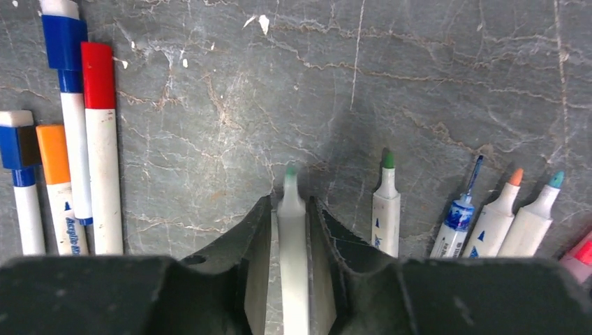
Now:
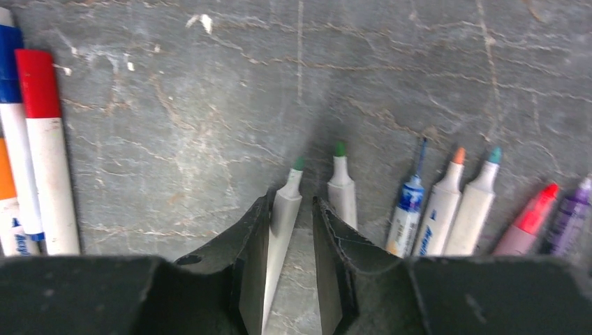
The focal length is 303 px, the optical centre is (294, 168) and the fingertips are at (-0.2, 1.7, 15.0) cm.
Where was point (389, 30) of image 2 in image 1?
[454, 41]
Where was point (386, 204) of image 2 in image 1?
[431, 220]
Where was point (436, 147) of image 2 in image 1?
[491, 166]
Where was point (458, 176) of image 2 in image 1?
[513, 198]
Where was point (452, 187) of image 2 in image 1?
[504, 209]
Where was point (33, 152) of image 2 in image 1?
[89, 141]
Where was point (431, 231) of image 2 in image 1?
[478, 252]
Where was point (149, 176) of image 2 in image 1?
[194, 172]
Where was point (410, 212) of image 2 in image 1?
[457, 231]
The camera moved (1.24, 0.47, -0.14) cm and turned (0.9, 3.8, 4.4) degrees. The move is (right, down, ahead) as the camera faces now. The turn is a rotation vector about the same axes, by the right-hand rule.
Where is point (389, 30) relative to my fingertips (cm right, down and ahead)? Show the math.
Match in image 1: (454, 41)
Lens distortion: small
Without the rotation = (454, 41) rotated by (-0.9, -3.8, -4.4) degrees = (419, 40)
Shift in x = 419 − 389 = 30 px
Pixels from centre = 419 − 294 = 125 px
Depth = (focal length × move right − pixels from centre × move ahead) ÷ shift = (303 × 1.24 − 125 × (-0.14)) ÷ 30 = (375.72 − (-17.5)) ÷ 30 = 393.22 ÷ 30 = 13.1 cm
Right of the camera = (x − centre x) × depth ÷ focal length = (389 − 294) × 13.1 ÷ 303 = 4.1 cm
Down from the camera = (y − centre y) × depth ÷ focal length = (30 − 168) × 13.1 ÷ 303 = -6.0 cm
Offset = (right, down, depth) − fingertips = (4.1, -6.0, 13.1) − (-0.2, 1.7, 15.0) = (4.3, -7.7, -1.9) cm
Would closing now pinch that exact spot? no
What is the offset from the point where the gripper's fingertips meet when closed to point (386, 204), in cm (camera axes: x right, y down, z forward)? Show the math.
Match in image 1: (431, 220)
Lens distortion: small
Without the rotation = (431, 220) rotated by (-0.9, -3.8, -4.4) degrees = (411, 214)
Shift in x = 411 − 386 = 25 px
Pixels from centre = 411 − 294 = 117 px
Depth = (focal length × move right − pixels from centre × move ahead) ÷ shift = (303 × 1.24 − 117 × (-0.14)) ÷ 25 = (375.72 − (-16.38)) ÷ 25 = 392.1 ÷ 25 = 15.7 cm
Right of the camera = (x − centre x) × depth ÷ focal length = (386 − 294) × 15.7 ÷ 303 = 4.8 cm
Down from the camera = (y − centre y) × depth ÷ focal length = (204 − 168) × 15.7 ÷ 303 = 1.9 cm
Offset = (right, down, depth) − fingertips = (4.8, 1.9, 15.7) − (-0.2, 1.7, 15.0) = (5.0, 0.2, 0.7) cm
Would closing now pinch that exact spot? maybe
